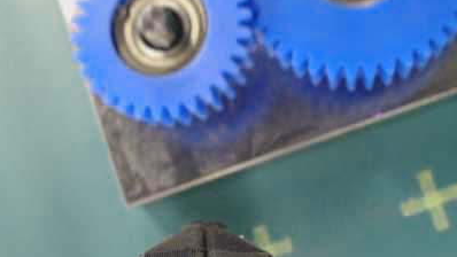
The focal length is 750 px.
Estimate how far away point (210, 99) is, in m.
0.241
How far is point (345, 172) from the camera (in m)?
0.302
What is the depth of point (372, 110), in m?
0.277
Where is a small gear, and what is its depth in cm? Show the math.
Position in the image: (162, 38)
Opposite edges: (74, 33), (253, 33)
Size in pixels = 253 - 74 = 179 px
Real size ≈ 6.1 cm
Depth = focal length × real size / size in pixels = 750 × 6.1 / 179 = 25.6 cm
